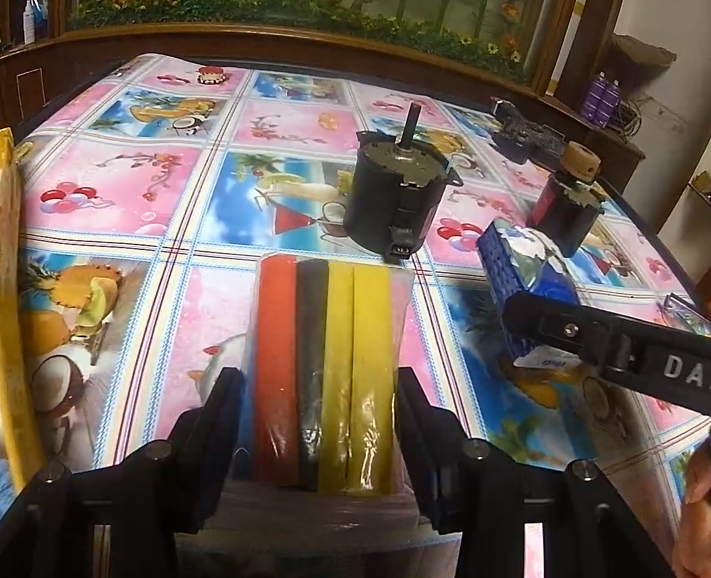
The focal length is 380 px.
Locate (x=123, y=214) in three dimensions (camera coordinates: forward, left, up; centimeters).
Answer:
(21.4, 15.4, 4.9)

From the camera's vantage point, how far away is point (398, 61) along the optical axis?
1.096m

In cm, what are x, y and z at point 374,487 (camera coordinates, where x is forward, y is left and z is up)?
(10.1, -0.7, -5.8)

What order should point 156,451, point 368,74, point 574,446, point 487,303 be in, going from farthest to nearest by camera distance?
point 368,74 → point 487,303 → point 574,446 → point 156,451

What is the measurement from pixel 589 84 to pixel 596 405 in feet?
5.176

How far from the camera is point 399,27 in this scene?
1085 millimetres

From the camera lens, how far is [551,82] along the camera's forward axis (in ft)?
4.245

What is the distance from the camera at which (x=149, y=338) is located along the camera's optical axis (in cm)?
16.0

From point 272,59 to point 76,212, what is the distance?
1087 millimetres

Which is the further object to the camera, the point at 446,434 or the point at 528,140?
the point at 528,140

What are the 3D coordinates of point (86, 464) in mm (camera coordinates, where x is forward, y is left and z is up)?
(110, 105, -72)

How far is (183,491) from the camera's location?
0.068 meters

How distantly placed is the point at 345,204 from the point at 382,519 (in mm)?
215

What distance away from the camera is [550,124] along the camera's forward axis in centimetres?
126.7

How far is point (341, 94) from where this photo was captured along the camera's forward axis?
19.23 inches

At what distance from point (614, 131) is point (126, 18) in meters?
1.964

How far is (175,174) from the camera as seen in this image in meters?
0.258

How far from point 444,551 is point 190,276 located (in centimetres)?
18.6

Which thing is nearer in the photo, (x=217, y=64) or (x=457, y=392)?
(x=457, y=392)

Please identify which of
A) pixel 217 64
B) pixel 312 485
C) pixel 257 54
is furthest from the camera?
pixel 257 54

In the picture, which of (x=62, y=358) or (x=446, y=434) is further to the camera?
(x=62, y=358)

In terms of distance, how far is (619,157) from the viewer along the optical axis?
1.283 m

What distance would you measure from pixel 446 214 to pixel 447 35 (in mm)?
1224
